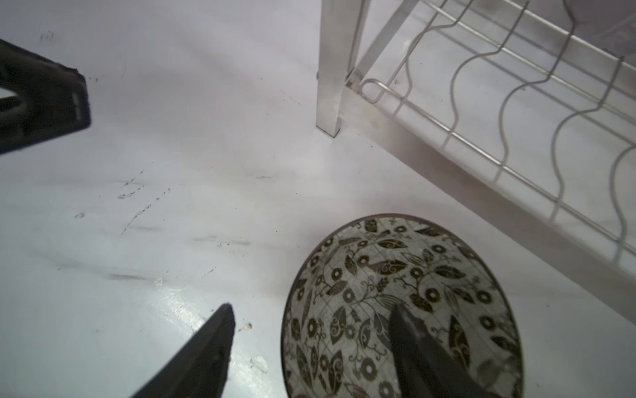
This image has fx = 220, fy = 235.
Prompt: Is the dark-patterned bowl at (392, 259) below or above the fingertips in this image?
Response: above

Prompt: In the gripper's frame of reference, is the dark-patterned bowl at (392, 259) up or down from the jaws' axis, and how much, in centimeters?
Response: down by 2 cm

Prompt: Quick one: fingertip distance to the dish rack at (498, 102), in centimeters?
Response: 23 cm

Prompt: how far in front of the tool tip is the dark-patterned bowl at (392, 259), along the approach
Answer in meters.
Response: 0.05 m

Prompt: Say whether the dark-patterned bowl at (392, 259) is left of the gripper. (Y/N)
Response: N

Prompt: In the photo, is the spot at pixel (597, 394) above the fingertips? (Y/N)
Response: N

